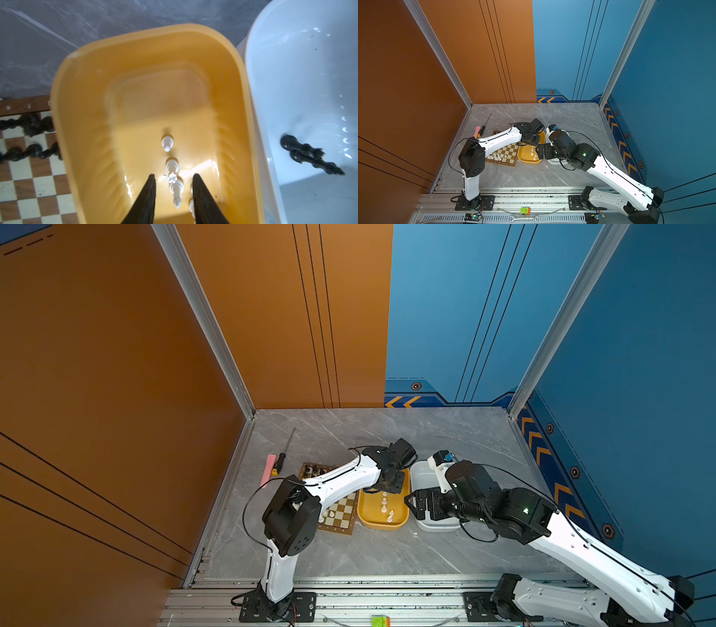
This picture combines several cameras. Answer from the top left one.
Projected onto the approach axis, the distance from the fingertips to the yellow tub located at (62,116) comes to 0.032 m.
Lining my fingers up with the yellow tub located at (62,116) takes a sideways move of 0.094 m to the left.
